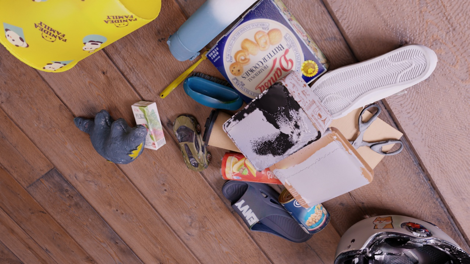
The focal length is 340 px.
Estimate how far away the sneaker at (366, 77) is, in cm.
62.1
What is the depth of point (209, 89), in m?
0.72
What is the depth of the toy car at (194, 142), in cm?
86.0
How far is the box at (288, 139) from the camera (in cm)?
66.1
